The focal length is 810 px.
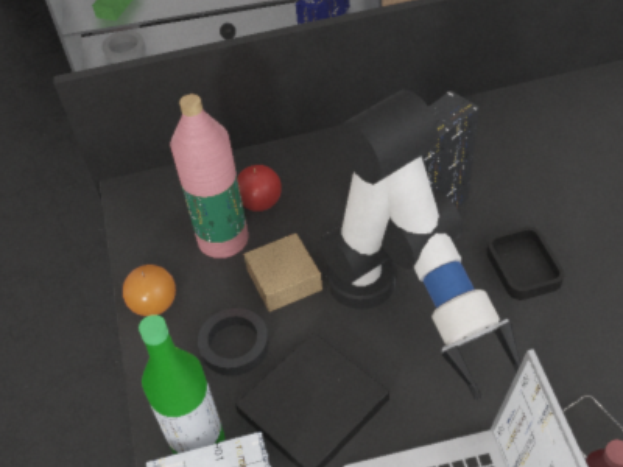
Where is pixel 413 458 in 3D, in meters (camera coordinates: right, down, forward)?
(0.140, 0.309, 1.109)

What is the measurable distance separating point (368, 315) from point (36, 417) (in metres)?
1.07

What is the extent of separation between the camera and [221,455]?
104.5 cm

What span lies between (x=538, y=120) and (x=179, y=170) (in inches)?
28.06

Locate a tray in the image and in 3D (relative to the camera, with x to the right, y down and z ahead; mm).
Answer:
(525,263), at (351, 50, 1315)

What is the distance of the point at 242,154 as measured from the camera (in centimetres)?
152.8

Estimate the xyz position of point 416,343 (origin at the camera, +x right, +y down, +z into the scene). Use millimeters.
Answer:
(162, 169, 1238)

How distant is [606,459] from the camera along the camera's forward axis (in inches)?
36.08

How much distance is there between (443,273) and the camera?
111.9 cm

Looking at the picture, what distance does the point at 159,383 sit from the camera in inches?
38.63

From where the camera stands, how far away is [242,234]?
1360mm

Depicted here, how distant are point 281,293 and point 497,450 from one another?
1.316 ft

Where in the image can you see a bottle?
(178, 391)

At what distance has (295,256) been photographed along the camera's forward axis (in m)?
1.31

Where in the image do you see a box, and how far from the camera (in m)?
(312, 403), 1.156 m

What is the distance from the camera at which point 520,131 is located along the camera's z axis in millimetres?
1516
